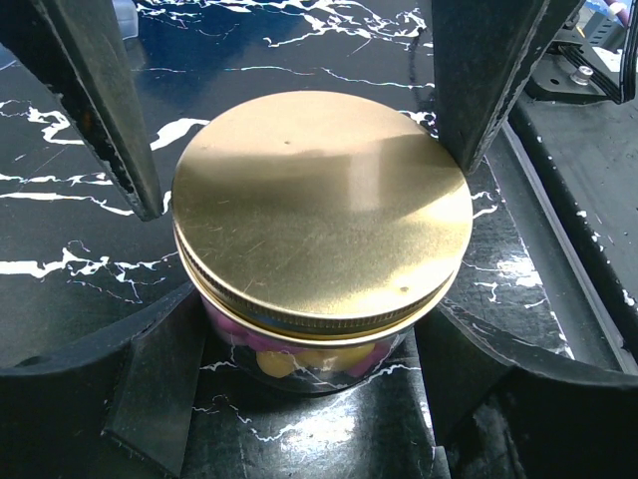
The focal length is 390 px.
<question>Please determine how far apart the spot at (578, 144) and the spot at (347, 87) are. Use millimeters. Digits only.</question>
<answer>148</answer>
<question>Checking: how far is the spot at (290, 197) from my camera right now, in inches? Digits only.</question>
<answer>4.0</answer>
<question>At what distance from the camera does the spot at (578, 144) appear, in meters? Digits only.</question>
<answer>0.240</answer>
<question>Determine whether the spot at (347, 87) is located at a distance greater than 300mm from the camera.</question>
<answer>nope</answer>
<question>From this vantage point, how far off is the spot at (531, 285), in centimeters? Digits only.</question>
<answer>18.0</answer>
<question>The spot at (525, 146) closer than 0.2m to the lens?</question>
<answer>nope</answer>
